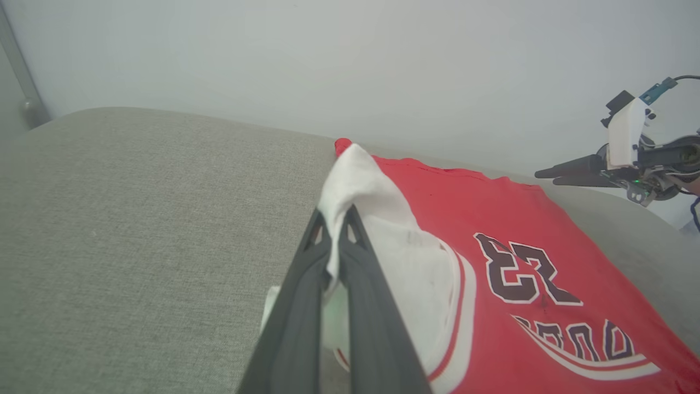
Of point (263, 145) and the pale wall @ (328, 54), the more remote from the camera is the pale wall @ (328, 54).
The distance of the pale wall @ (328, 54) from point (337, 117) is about 128 millimetres.
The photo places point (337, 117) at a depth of 586 millimetres.
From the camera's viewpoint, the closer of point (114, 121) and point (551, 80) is point (114, 121).
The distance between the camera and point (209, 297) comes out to 185 millimetres.
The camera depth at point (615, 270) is 303 millimetres.
